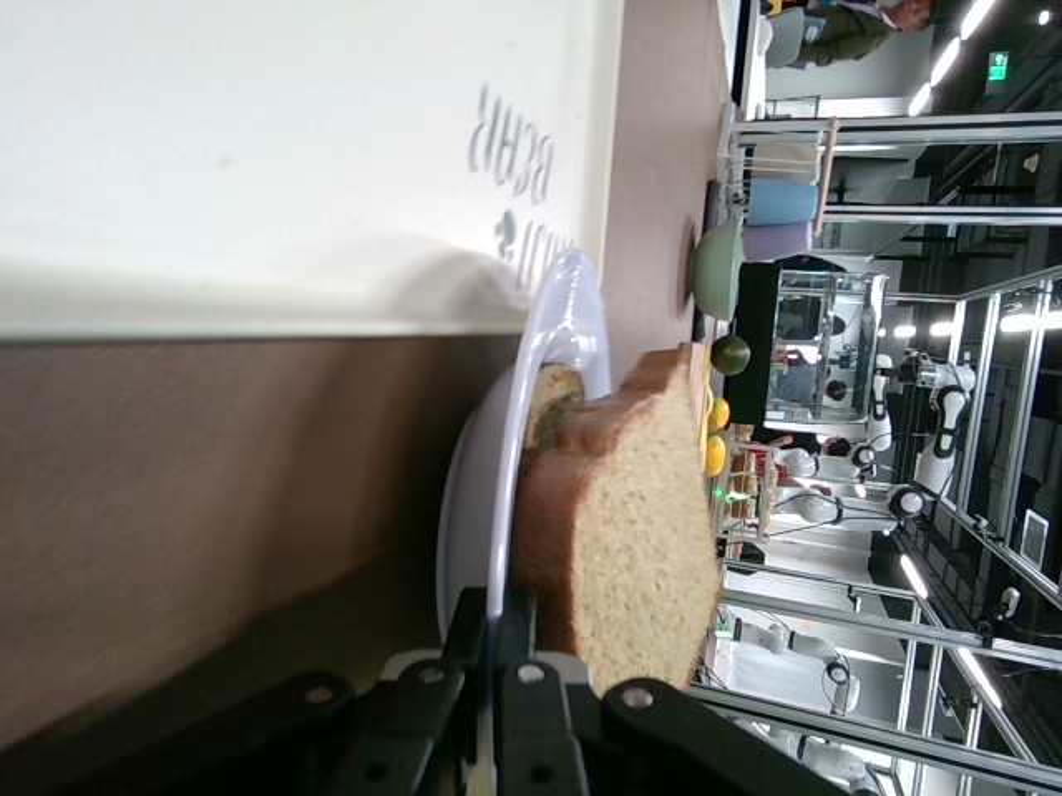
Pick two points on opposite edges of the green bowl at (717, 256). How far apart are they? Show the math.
Real span ~ 11.6 cm
Opposite edges: (709, 314), (720, 226)
Span in the image = sqrt((720 - 709)**2 + (314 - 226)**2) = 89 px
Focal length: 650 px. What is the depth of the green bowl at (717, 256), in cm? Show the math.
Depth = focal length * real span / span in the image = 650 * 11.6 / 89 = 84.7 cm
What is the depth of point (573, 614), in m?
0.160
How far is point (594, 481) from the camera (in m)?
0.172
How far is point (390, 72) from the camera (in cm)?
16.6
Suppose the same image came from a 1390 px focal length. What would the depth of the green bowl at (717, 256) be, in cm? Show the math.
Depth = focal length * real span / span in the image = 1390 * 11.6 / 89 = 181.2 cm
